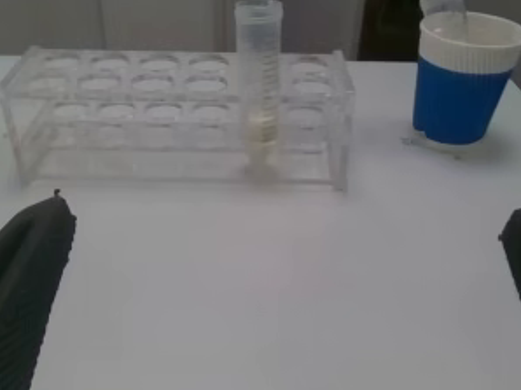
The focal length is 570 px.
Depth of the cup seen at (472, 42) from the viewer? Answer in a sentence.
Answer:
The camera is separated from the cup seen at (472, 42) by 43.4 cm.
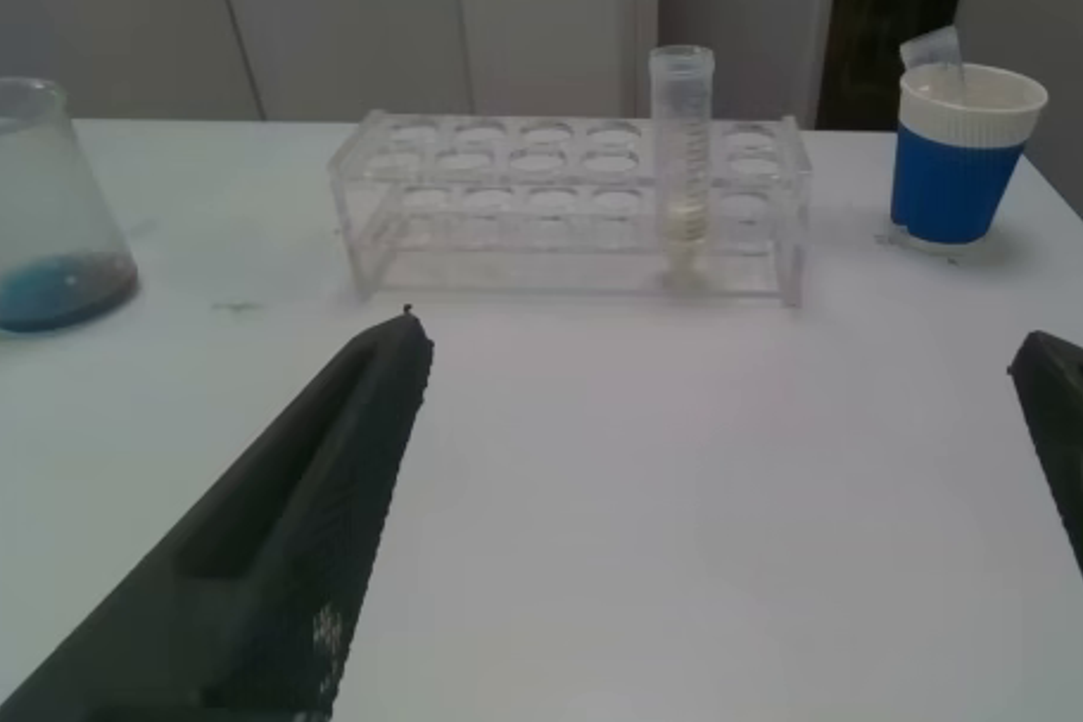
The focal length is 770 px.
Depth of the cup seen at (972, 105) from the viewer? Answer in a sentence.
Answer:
The camera is separated from the cup seen at (972, 105) by 43.5 cm.
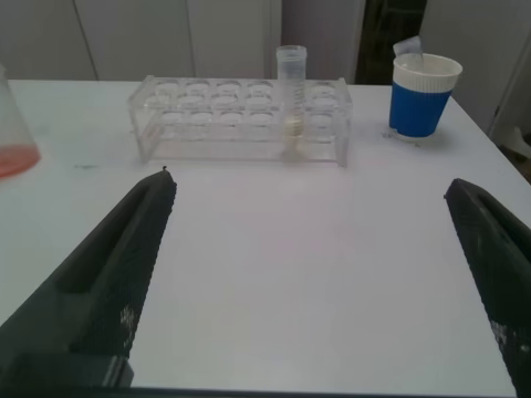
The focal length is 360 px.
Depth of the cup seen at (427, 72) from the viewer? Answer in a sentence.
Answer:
The camera is separated from the cup seen at (427, 72) by 43.2 cm.
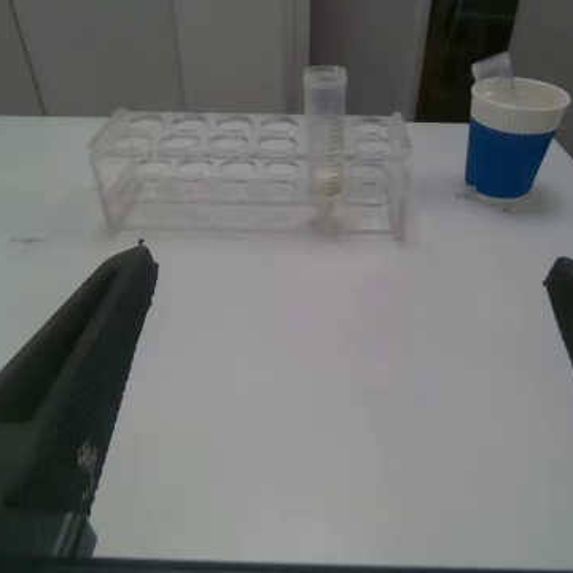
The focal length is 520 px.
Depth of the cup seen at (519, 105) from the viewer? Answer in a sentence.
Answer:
The camera is separated from the cup seen at (519, 105) by 43.3 cm.
